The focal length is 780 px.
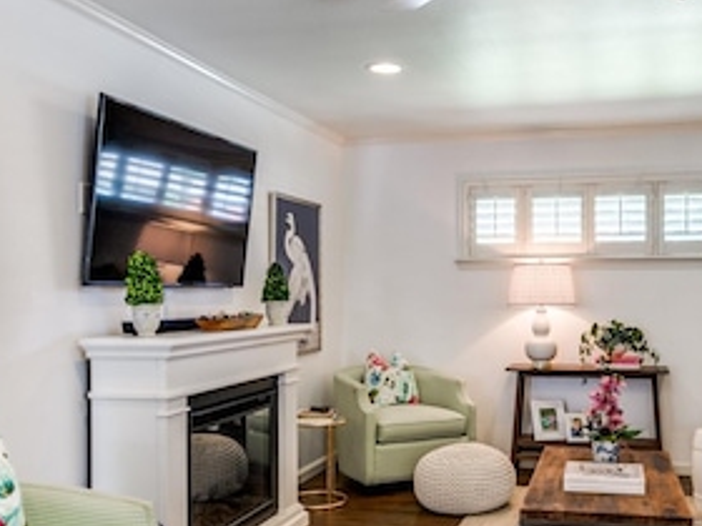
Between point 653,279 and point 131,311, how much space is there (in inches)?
137

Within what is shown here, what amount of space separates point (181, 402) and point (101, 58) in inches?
56.9

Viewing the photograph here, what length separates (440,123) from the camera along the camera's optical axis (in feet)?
17.4

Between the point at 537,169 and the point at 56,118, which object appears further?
the point at 537,169

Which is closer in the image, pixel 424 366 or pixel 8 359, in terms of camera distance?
pixel 8 359

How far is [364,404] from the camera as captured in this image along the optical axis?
4.91 meters

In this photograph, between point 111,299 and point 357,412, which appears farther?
point 357,412

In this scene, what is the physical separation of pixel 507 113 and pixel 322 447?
257 centimetres

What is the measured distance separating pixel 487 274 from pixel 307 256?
4.38 ft

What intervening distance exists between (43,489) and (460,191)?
152 inches

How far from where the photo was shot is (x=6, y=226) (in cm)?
290

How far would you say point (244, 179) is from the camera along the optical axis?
4.17 meters

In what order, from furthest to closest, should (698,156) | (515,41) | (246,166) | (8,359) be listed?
(698,156) → (246,166) → (515,41) → (8,359)

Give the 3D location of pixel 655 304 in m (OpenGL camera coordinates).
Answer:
(2.13, -0.29, -5.17)

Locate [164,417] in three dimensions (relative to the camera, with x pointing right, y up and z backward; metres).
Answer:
(-0.70, -0.60, -3.13)

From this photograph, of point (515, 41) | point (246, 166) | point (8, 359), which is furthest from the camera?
point (246, 166)

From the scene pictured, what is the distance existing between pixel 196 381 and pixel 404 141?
10.1 feet

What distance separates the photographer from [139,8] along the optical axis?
3.24 m

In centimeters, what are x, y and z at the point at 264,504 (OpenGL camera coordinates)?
(-40, -119, -390)

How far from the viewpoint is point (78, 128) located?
127 inches

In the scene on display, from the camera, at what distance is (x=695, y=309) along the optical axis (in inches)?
200

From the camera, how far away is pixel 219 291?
4190 millimetres

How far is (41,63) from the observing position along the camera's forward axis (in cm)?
305
